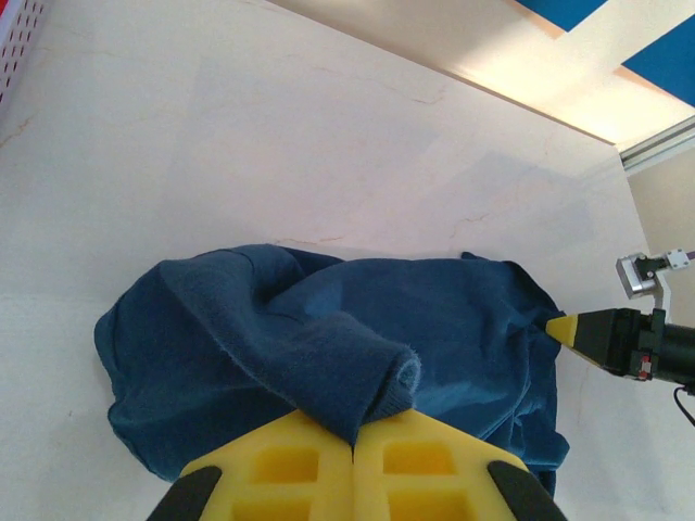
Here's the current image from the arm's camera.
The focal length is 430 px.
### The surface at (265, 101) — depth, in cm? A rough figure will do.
43

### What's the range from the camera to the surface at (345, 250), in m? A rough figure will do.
0.42

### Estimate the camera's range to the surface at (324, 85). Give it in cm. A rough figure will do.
48

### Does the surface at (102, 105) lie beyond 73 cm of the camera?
no

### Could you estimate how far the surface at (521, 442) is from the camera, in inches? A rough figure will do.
16

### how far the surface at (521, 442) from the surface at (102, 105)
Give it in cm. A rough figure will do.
49

